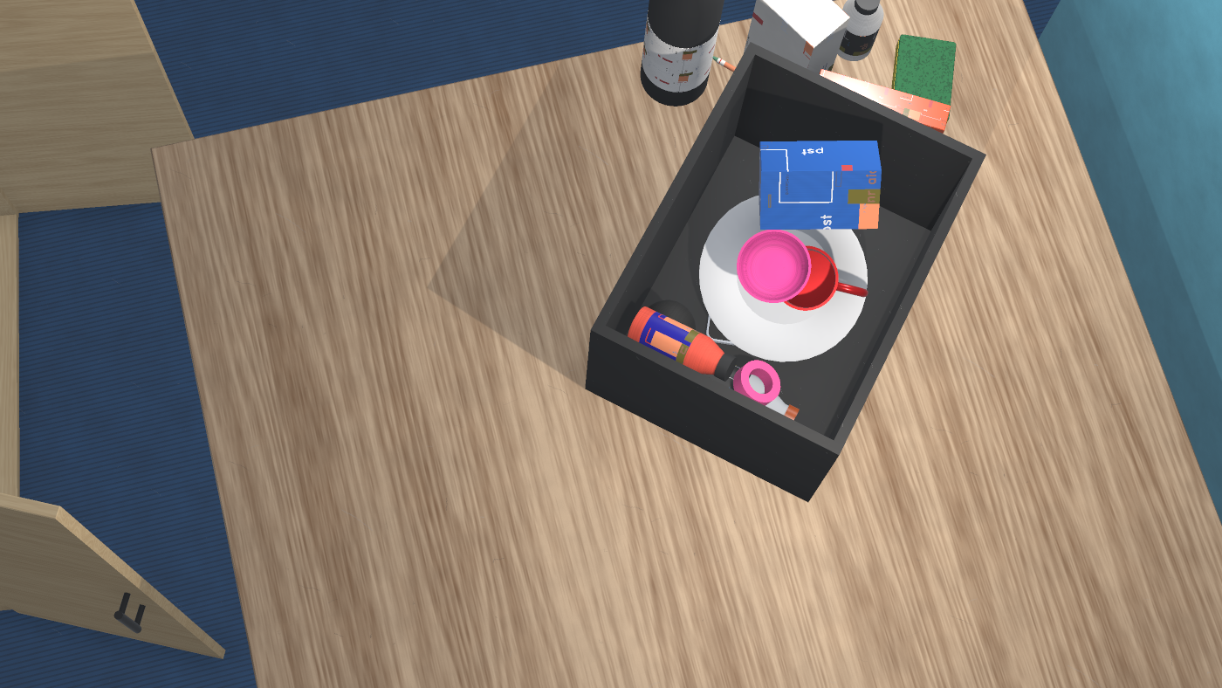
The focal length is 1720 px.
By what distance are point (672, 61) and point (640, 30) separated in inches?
37.28

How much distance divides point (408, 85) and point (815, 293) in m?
1.16

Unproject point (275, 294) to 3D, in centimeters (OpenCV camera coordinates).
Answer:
(-41.0, -6.0, 210.2)

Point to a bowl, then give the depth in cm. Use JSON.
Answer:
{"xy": [773, 265], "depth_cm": 197.3}

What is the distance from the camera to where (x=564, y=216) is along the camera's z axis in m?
2.15

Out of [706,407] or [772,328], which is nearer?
[706,407]

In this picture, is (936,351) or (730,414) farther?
(936,351)

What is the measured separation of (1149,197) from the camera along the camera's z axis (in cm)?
234.3

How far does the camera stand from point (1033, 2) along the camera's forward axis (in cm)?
306.7

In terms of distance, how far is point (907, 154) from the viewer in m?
2.02

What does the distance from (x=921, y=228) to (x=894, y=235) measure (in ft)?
0.12

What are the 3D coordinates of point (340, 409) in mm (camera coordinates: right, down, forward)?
(-323, 78, 2059)

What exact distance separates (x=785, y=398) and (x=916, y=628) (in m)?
0.31

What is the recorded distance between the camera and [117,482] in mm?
2722

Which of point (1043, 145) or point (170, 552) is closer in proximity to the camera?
point (1043, 145)

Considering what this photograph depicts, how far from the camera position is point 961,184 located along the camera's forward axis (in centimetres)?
194.5

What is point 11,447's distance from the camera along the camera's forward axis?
271.9cm

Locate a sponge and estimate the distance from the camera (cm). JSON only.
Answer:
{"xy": [924, 68], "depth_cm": 220.3}

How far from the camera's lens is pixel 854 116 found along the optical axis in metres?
2.00
